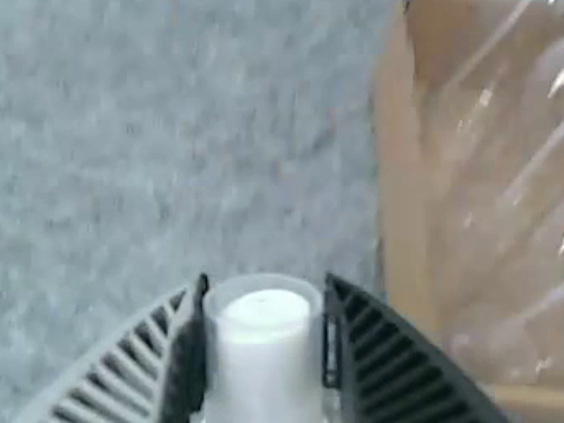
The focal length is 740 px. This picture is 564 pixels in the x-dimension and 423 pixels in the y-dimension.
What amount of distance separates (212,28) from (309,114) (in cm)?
6.6

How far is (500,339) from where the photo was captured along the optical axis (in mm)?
234

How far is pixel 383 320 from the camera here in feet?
0.408

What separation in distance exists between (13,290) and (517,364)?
0.175 meters

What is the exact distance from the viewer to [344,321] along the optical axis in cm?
12.8

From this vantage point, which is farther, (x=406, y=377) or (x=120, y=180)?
(x=120, y=180)

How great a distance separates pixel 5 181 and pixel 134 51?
8.7cm

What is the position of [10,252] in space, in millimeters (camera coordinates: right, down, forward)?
(-100, 15, 277)

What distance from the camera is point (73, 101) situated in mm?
324

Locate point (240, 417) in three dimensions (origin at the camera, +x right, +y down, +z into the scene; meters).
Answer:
(-0.007, 0.036, 0.129)

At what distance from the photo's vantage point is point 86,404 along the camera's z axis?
10.5 cm

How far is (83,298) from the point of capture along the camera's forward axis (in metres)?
0.270

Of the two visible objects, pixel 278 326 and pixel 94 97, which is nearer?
pixel 278 326

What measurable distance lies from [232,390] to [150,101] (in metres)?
0.221

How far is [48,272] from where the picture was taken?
275mm

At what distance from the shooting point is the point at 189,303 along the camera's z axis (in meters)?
0.129

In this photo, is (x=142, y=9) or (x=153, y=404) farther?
(x=142, y=9)

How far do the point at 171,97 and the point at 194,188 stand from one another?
0.050m

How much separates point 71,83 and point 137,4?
0.184 ft

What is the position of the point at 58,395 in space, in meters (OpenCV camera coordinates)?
(-0.031, 0.026, 0.104)

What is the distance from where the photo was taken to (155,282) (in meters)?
0.276
